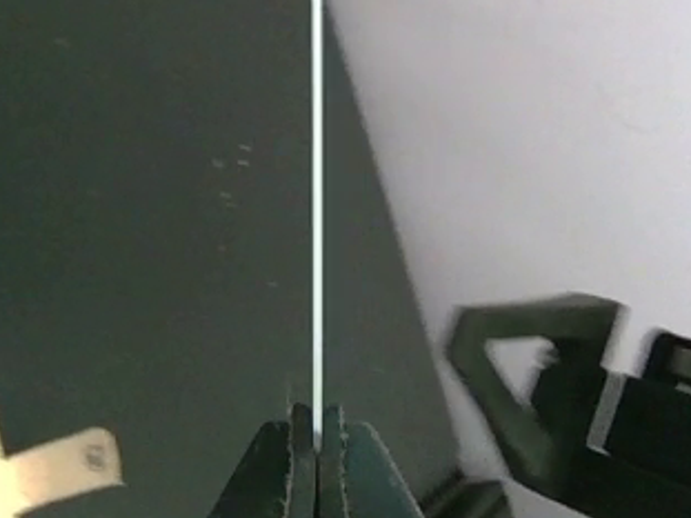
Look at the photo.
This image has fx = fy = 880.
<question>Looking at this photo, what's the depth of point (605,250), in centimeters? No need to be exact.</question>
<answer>77 centimeters</answer>
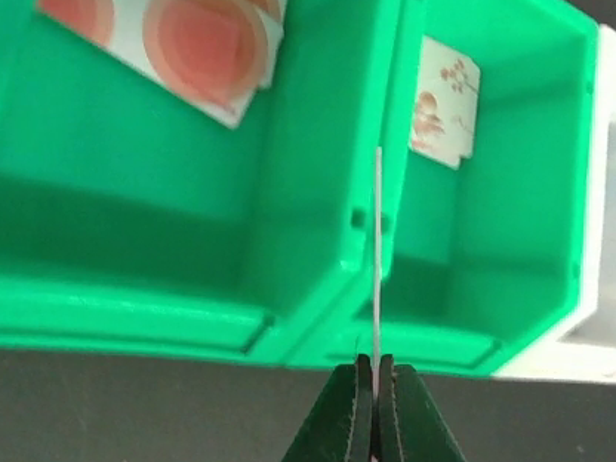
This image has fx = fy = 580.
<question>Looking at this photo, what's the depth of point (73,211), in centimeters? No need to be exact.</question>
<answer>22 centimeters</answer>
